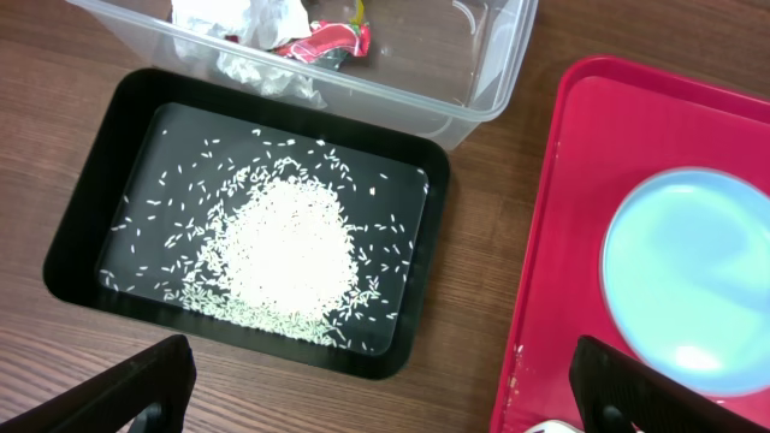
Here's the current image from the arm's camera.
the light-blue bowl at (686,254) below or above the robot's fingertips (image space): above
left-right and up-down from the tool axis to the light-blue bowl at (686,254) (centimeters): right 27, then down 11
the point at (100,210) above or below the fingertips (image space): above
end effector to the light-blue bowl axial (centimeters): 23
